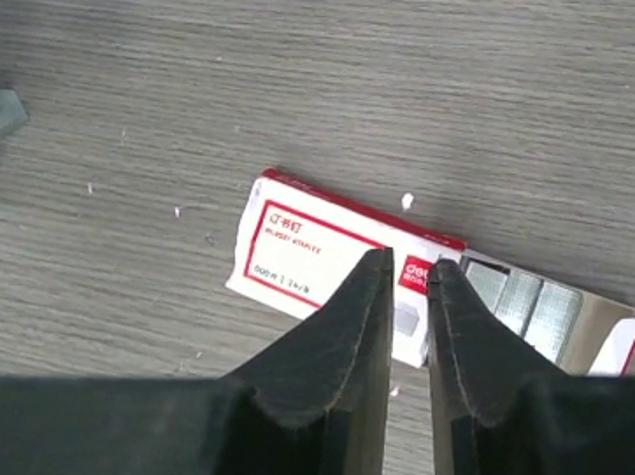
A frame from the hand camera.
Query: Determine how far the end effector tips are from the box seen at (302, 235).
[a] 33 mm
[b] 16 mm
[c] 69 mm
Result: [c]
